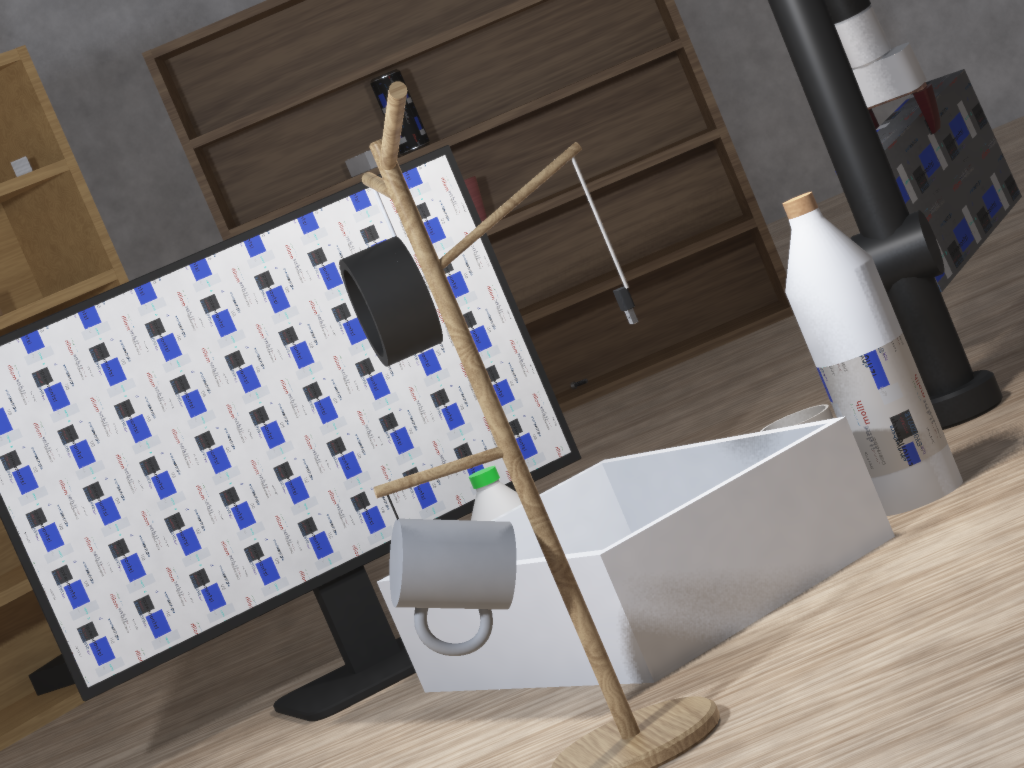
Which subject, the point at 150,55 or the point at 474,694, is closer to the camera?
the point at 474,694

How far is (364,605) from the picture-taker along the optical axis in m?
2.67

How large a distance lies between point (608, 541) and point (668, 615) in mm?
445

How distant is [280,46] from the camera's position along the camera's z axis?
419.7 centimetres

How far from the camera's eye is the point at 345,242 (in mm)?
2673

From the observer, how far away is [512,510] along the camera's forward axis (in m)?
2.56

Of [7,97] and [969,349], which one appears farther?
[7,97]

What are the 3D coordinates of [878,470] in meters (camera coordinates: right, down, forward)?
(0.346, 0.082, 2.385)

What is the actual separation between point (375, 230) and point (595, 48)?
1601mm

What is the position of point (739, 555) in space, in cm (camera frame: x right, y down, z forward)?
(19.9, 15.0, 221.2)

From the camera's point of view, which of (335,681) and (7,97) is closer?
(335,681)

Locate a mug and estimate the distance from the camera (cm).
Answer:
(452, 573), 189.3 cm

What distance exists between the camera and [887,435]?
2.37m

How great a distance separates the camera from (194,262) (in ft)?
8.57

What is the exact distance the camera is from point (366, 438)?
105.15 inches

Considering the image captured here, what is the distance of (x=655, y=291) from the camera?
425.4 cm

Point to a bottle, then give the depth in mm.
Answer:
(866,362), 2362 mm

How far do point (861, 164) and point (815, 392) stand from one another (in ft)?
2.14

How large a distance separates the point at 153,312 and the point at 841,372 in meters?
0.72
